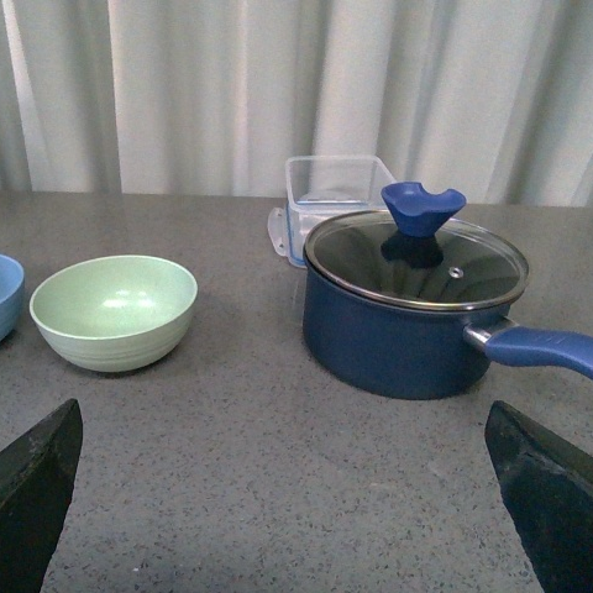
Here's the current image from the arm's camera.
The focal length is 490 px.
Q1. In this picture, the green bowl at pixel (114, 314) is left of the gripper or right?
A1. Left, as far as I can tell.

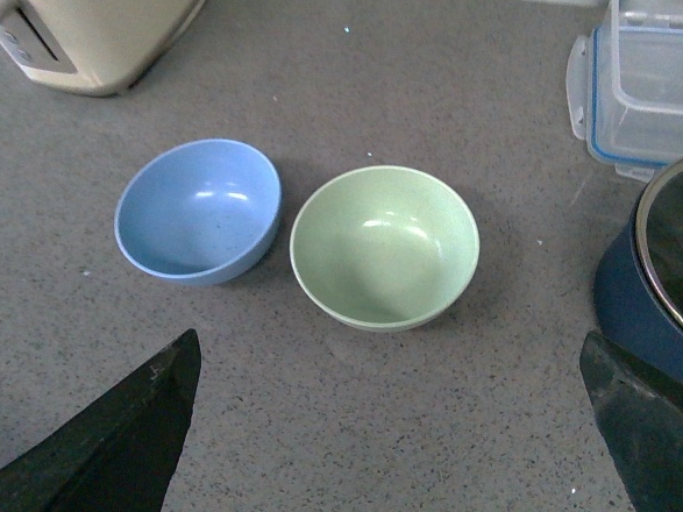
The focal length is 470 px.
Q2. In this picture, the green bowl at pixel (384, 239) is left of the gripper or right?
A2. Right, as far as I can tell.

